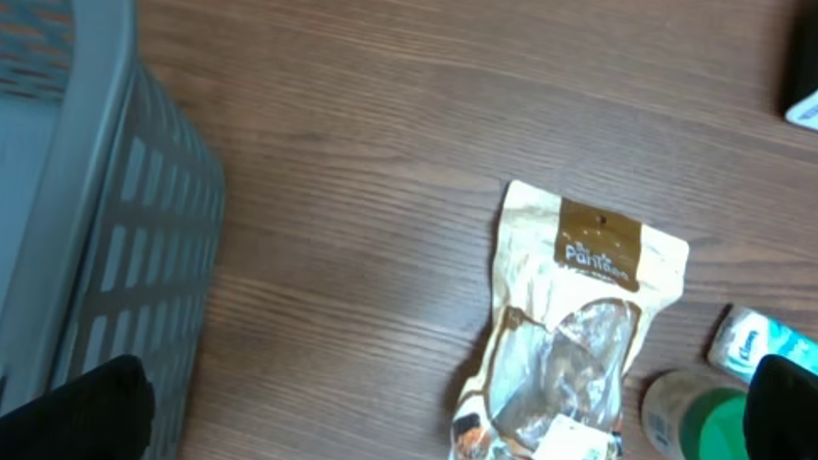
Can you tell me which way the gripper should slide sideways to avoid the grey slatted basket seen at (54, 177)? Answer: right
i'm wondering: would 5.2 centimeters forward leave the fingertips short of the grey slatted basket seen at (54, 177)? Yes or no? Answer: yes
